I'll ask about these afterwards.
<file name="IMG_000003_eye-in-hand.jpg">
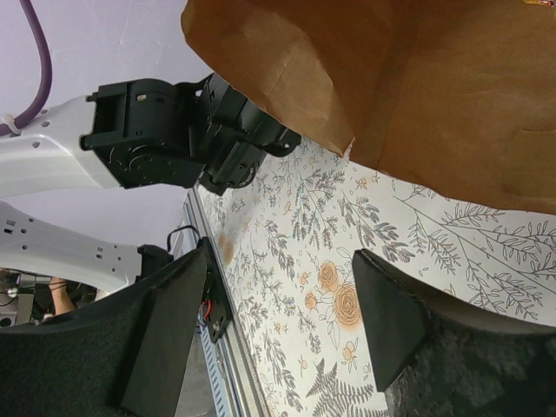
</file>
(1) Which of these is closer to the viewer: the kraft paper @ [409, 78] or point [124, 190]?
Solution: the kraft paper @ [409, 78]
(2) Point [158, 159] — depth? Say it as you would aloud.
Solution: twenty-six centimetres
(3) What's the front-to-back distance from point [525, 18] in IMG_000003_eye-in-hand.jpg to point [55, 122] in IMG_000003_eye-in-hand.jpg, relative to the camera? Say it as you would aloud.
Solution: four centimetres
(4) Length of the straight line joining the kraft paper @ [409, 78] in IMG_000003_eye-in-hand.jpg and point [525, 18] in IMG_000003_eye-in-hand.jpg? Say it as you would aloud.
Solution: eight centimetres
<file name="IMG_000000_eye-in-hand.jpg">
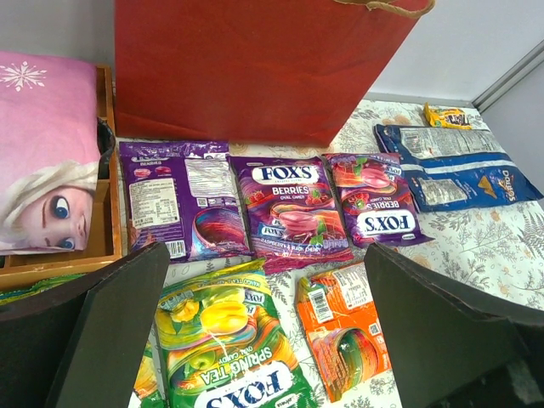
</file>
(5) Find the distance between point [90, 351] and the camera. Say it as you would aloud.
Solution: nine centimetres
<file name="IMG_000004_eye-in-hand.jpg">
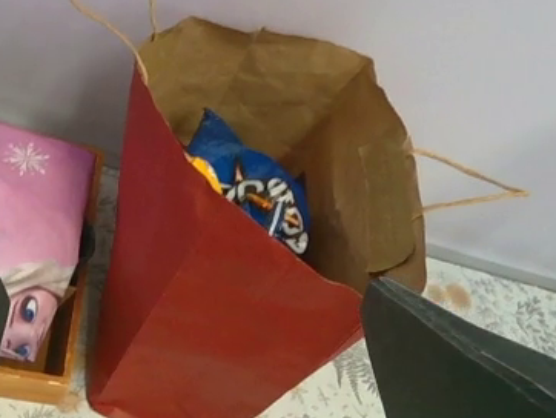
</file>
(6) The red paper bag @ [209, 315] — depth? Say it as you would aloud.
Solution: forty-one centimetres
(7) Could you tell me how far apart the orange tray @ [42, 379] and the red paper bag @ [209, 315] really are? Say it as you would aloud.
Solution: sixteen centimetres
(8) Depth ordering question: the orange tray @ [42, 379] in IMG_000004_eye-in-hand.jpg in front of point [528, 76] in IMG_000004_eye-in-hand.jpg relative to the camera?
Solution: yes
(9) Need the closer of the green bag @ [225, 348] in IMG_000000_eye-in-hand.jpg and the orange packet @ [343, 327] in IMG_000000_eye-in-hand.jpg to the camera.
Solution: the green bag
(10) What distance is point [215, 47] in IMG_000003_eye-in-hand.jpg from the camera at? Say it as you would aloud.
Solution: eighteen centimetres
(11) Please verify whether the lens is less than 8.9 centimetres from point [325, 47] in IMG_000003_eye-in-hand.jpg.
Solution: no
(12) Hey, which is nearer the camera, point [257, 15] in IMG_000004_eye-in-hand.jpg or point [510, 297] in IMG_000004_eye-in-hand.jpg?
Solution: point [257, 15] in IMG_000004_eye-in-hand.jpg
